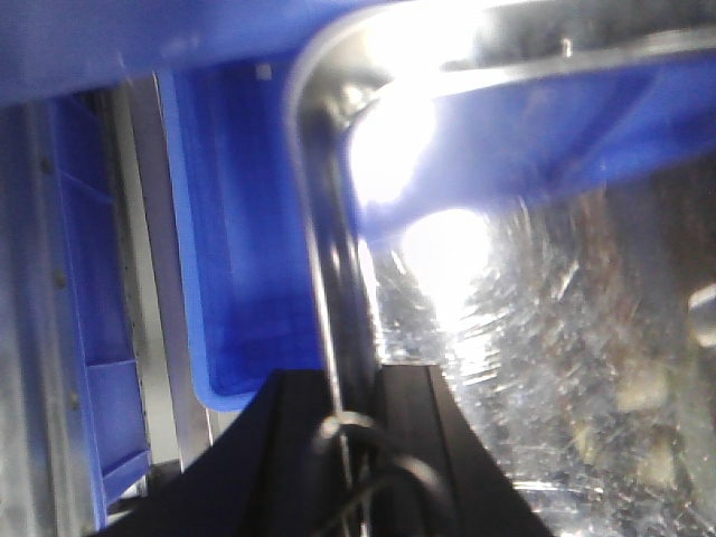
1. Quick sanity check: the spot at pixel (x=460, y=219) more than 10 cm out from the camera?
yes
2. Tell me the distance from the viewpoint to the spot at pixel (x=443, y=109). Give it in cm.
14.0 cm
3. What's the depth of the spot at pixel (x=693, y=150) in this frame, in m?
0.194 m
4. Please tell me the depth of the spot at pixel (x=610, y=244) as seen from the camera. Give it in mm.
183 mm
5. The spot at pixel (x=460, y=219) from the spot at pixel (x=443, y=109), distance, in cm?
5.1 cm
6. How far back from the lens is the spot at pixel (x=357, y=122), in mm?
134 mm
